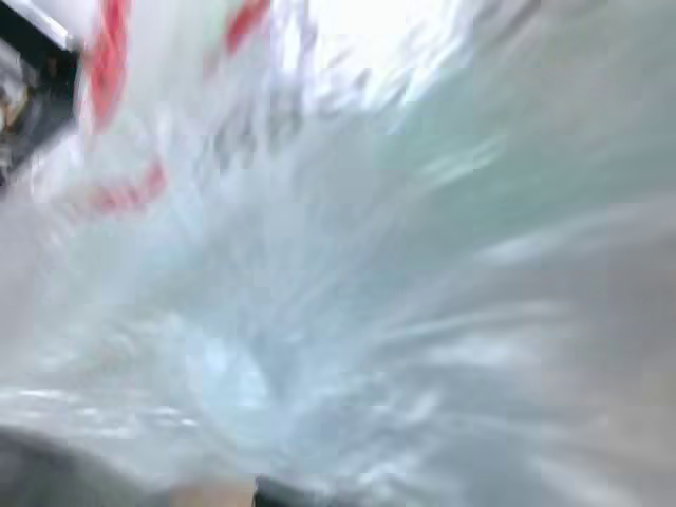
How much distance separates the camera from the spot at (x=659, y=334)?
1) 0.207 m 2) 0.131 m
2)
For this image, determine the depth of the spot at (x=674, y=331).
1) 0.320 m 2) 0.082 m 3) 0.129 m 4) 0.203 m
3)
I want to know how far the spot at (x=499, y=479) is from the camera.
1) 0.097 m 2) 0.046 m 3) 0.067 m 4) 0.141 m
4)
